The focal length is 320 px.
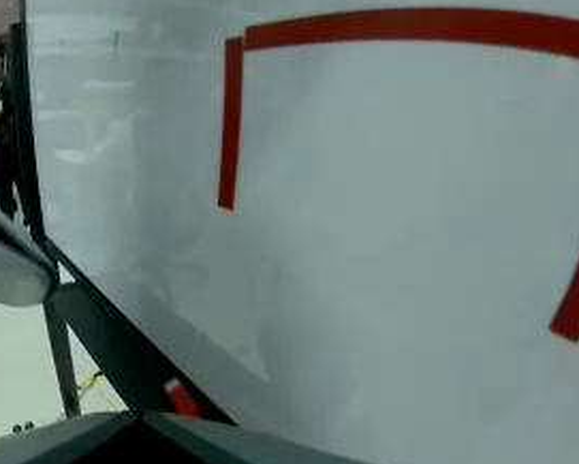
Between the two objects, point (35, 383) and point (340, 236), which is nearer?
point (340, 236)

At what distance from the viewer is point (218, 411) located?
19.6 cm

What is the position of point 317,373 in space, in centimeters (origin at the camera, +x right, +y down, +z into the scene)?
(1.6, 6.3, 14.8)

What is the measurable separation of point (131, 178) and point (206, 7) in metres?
0.124

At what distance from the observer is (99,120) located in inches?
8.61

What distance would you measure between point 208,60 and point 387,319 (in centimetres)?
13.8

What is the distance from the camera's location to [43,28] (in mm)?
249

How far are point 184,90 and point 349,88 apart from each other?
0.090 metres

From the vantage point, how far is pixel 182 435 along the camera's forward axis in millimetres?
83

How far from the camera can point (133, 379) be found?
20.6 cm

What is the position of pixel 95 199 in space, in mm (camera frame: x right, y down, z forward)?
(-169, -32, 250)

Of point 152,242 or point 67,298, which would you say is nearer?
point 152,242

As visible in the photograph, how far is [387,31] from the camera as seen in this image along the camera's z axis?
0.105m

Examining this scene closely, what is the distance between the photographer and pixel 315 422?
15.1cm

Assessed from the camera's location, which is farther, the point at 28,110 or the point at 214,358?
the point at 28,110

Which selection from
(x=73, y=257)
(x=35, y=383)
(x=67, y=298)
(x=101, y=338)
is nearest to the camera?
(x=101, y=338)

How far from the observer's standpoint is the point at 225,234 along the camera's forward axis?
166 millimetres

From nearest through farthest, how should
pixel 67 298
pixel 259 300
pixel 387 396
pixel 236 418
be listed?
pixel 387 396 → pixel 259 300 → pixel 236 418 → pixel 67 298

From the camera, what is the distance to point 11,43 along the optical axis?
288 millimetres

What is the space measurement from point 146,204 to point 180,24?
0.377ft

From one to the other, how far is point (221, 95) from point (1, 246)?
0.136m

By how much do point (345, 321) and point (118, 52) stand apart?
8.44 inches

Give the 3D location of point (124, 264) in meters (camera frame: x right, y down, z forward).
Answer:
(-0.130, 0.026, 0.237)
